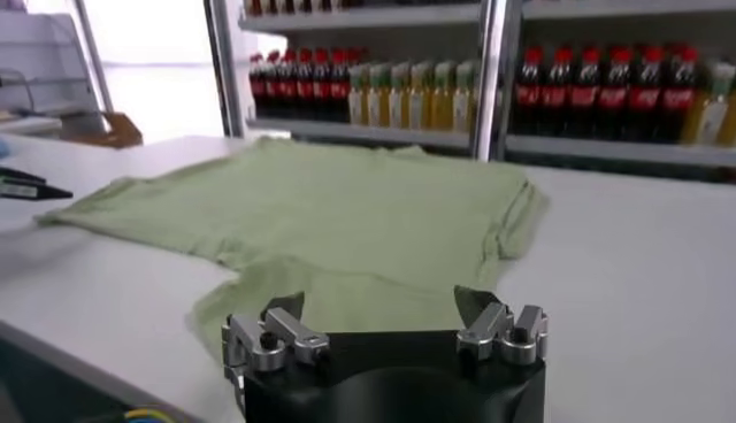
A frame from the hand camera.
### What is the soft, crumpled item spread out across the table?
It is a piece of fabric that looks like a shirt laid flat.

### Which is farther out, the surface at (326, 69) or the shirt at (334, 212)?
The surface at (326, 69)

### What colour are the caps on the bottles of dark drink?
Red

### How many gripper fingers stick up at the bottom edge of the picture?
Two

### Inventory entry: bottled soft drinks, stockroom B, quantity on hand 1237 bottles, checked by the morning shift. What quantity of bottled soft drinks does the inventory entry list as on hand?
1237 bottles

